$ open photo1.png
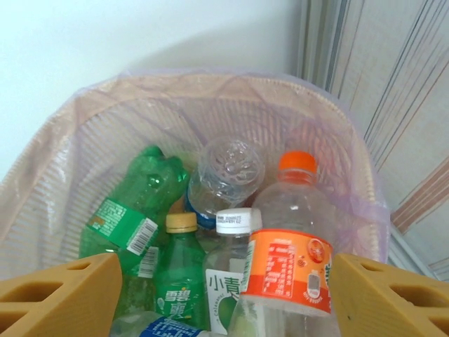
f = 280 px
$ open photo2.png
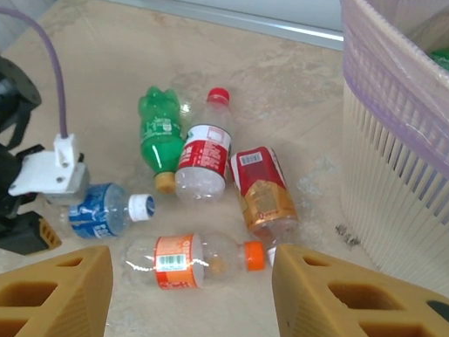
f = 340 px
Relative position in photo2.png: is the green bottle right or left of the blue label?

Right

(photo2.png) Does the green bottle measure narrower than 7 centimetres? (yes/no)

Yes

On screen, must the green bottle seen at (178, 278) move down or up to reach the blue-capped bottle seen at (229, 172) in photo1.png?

Up

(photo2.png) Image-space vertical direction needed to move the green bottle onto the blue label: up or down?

Down

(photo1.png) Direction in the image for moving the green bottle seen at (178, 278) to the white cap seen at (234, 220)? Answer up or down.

Up

